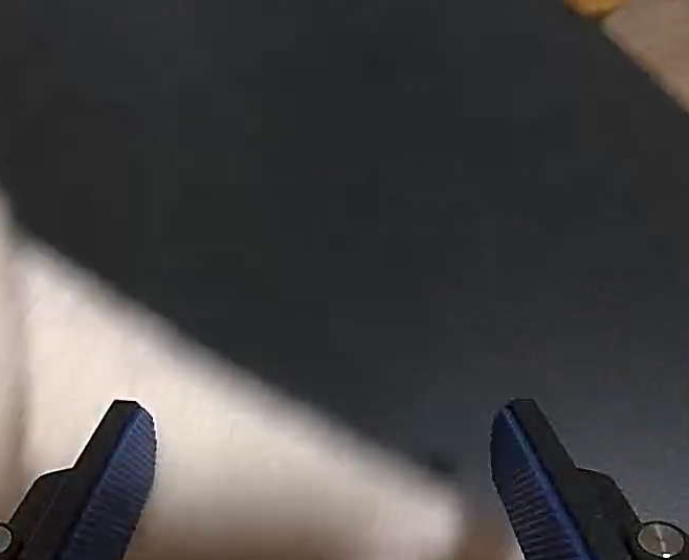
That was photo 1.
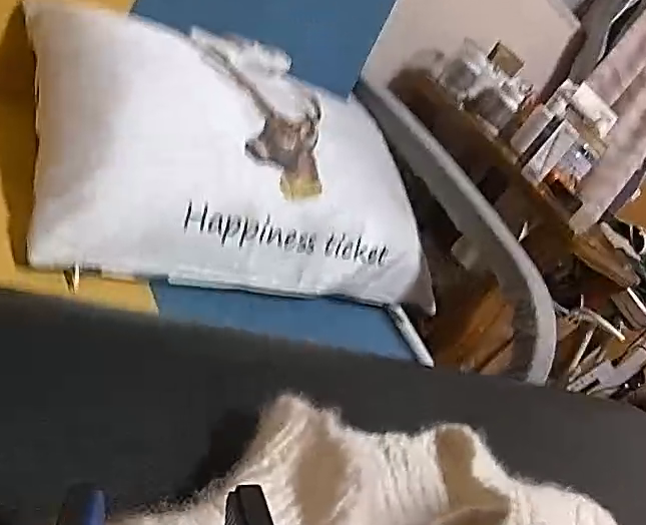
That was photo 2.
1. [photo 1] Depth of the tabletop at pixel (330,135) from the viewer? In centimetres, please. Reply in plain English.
Depth: 22.0 centimeters.
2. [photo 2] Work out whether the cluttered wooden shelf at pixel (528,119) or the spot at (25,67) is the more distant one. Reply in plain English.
The cluttered wooden shelf at pixel (528,119), it's more distant.
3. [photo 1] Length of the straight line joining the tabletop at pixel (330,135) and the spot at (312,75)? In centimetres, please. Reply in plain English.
Approximately 3.6 centimeters.
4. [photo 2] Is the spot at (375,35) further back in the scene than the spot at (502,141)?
no
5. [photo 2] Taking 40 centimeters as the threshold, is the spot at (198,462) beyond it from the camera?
no
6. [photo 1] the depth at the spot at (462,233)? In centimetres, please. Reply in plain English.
Roughly 19.2 centimeters.
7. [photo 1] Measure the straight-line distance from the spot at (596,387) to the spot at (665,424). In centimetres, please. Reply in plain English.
I'd say 2.2 centimeters.
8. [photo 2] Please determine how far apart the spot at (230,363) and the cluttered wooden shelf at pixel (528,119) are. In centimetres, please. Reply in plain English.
That's roughly 119.9 centimeters.
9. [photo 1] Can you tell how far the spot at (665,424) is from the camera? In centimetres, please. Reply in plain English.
Looks like 15.0 centimeters.
